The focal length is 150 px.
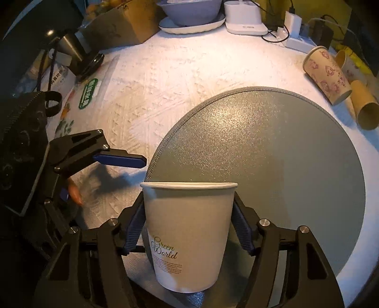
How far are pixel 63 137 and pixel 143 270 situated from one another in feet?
0.603

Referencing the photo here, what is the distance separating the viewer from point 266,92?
16.7cm

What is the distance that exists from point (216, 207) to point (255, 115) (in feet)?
0.413

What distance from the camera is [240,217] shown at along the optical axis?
86 mm

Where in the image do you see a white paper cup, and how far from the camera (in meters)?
(188, 234), 0.081 meters

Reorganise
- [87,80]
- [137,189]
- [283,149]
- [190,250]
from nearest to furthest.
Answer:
1. [190,250]
2. [283,149]
3. [137,189]
4. [87,80]

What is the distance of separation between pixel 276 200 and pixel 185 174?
0.326ft

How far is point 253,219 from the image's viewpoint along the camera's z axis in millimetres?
79

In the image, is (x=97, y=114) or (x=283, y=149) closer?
(x=283, y=149)

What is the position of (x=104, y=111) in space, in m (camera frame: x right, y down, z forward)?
(-0.146, -0.076, 0.217)

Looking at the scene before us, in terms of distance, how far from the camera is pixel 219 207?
8.7 cm

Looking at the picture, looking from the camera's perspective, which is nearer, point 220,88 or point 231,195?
point 231,195

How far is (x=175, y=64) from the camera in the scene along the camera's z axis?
22.2 centimetres

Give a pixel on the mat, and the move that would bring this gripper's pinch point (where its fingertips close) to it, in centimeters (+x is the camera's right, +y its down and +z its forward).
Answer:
(284, 154), offset (10.6, -3.8, 0.7)

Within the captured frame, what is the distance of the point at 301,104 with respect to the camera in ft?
0.491

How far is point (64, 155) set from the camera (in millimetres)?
116

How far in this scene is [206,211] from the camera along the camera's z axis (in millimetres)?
83

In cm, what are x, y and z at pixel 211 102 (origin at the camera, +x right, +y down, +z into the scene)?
(3.0, -6.8, 17.7)

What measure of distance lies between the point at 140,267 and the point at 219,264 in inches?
3.88
